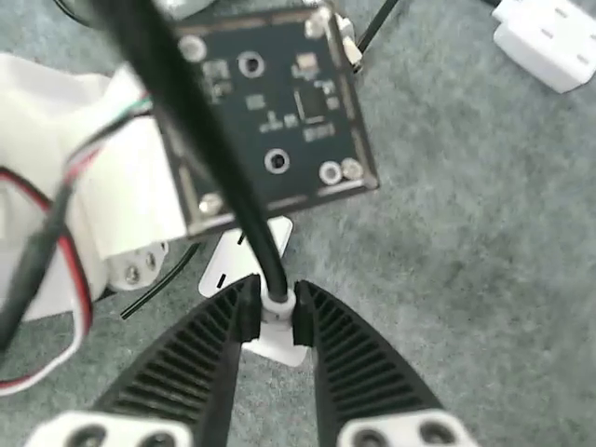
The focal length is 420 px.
distance camera to the spot at <494, 81> (m)	0.225
range to the spot at <302, 374> (m)	0.218
3D distance between the spot at <494, 81> and the spot at <261, 285> (m)	0.180
the spot at <505, 276> observed depth (m)	0.222
distance from camera to the spot at <456, 154> (m)	0.223
the spot at <500, 176> depth estimate (m)	0.223
the spot at <379, 172> depth from viewpoint (m)	0.221
Euclidean the spot at <505, 276>–the spot at <379, 172> (m)	0.086
